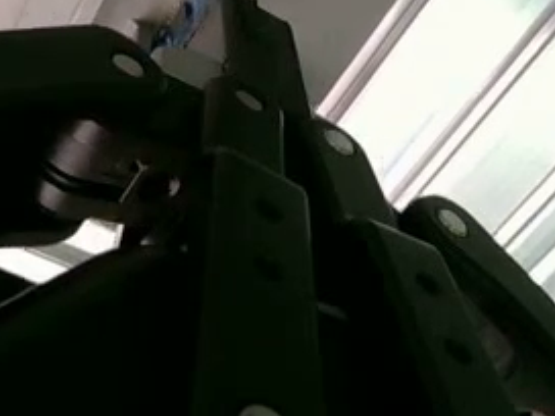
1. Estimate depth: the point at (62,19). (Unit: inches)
8.2
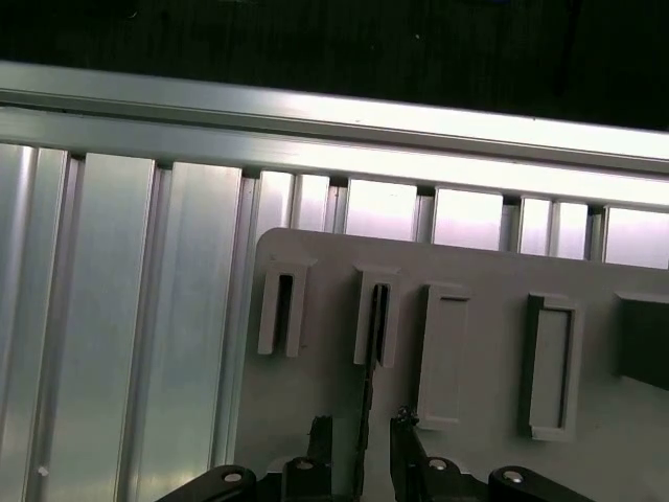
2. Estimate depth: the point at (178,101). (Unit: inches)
7.3
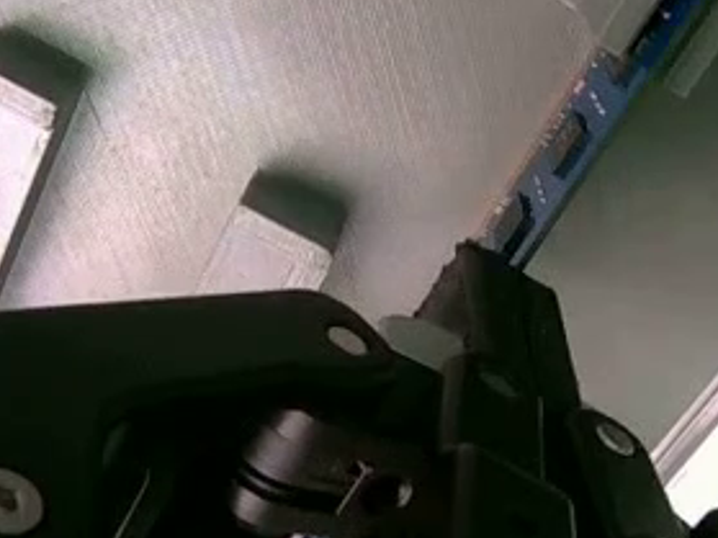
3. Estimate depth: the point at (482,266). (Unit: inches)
5.8
